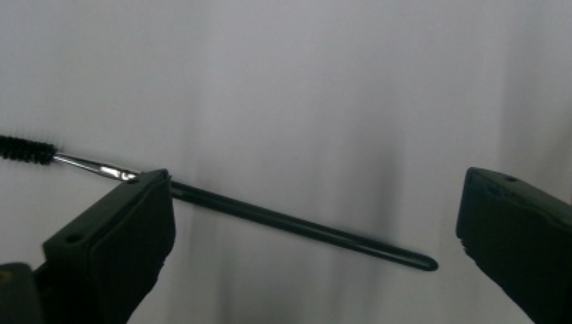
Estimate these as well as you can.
Operator: Less than 2 in between the lens and the spoolie brush near (x=271, y=219)?
1) No
2) Yes
Robot: 1)
Operator: For this image, is the spot at pixel (x=244, y=191) less than 6 in away from the camera?
1) No
2) Yes
Robot: 2)
Operator: Distance of the spot at pixel (x=281, y=139) from camera < 7 in?
1) No
2) Yes
Robot: 2)
